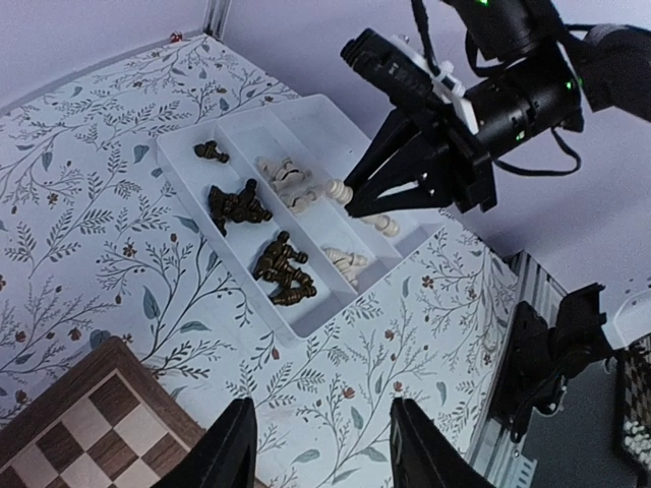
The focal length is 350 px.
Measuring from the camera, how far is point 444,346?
1.231ft

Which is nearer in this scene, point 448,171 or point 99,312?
point 448,171

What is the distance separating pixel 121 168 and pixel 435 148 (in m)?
0.327

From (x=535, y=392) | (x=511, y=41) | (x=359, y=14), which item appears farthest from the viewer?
(x=359, y=14)

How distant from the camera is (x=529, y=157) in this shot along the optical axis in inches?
17.91

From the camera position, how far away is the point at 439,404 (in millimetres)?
333

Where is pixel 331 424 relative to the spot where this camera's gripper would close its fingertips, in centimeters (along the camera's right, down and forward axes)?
(0.7, 11.7, 19.1)

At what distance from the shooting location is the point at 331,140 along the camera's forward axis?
0.487 meters

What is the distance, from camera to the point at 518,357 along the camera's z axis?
0.387 meters

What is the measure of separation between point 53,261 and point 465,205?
36.2 cm

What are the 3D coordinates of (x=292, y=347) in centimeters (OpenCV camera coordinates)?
(-2.7, 9.7, 30.1)

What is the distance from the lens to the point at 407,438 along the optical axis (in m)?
0.075

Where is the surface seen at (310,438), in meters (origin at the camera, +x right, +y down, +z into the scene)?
(-0.010, 0.176, 0.271)

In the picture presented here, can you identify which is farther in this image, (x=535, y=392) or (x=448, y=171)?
(x=535, y=392)

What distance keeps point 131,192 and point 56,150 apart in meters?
0.123

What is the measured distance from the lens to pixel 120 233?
0.996 feet

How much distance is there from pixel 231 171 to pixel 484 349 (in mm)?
384

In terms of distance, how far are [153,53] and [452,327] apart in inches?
23.78

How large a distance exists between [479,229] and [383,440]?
40.6 centimetres

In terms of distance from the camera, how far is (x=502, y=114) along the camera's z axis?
0.207 metres

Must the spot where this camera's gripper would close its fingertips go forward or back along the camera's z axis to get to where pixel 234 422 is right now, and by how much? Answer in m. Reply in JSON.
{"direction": "back", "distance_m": 0.017}

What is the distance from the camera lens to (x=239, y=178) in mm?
391

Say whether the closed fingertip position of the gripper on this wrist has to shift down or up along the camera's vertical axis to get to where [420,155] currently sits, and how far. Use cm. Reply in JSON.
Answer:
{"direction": "up", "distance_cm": 10.6}

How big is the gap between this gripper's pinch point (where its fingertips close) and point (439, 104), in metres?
0.179

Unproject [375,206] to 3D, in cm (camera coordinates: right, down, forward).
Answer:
(4.0, -2.4, 25.5)

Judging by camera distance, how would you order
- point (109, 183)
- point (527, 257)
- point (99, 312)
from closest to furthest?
point (99, 312), point (109, 183), point (527, 257)
